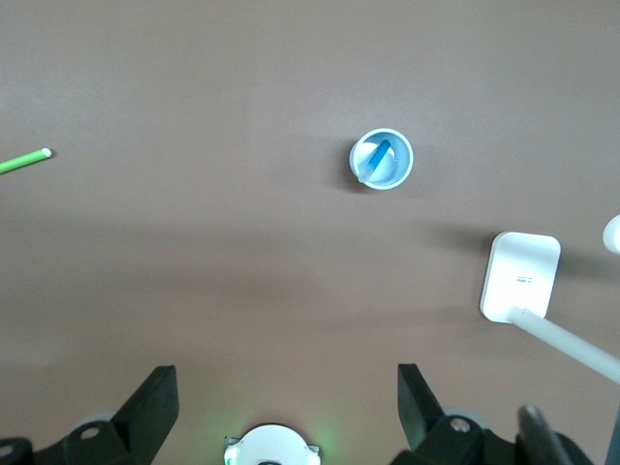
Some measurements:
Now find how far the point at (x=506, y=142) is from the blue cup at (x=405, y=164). 8.3 inches
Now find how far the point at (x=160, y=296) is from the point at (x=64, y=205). 9.2 inches
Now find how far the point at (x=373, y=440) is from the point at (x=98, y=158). 29.3 inches
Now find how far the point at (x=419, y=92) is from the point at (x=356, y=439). 26.4 inches
